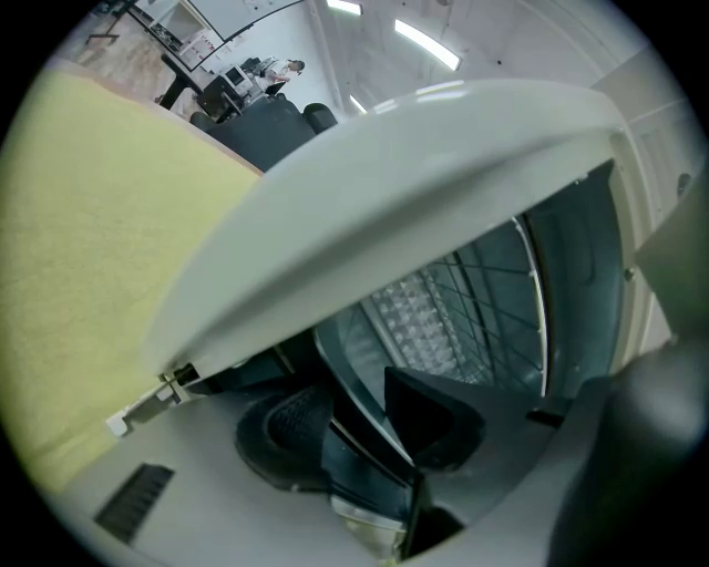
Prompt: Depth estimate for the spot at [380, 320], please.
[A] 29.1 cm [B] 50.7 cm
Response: [A] 29.1 cm

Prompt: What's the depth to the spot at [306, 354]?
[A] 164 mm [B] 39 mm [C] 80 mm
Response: [C] 80 mm

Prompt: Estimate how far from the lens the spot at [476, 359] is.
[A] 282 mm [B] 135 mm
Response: [A] 282 mm

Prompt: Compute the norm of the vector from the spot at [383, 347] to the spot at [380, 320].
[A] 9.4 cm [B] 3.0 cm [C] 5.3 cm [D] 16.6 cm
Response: [C] 5.3 cm

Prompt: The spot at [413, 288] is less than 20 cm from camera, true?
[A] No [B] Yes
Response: [A] No

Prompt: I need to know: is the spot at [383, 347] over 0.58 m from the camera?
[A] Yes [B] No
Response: [B] No

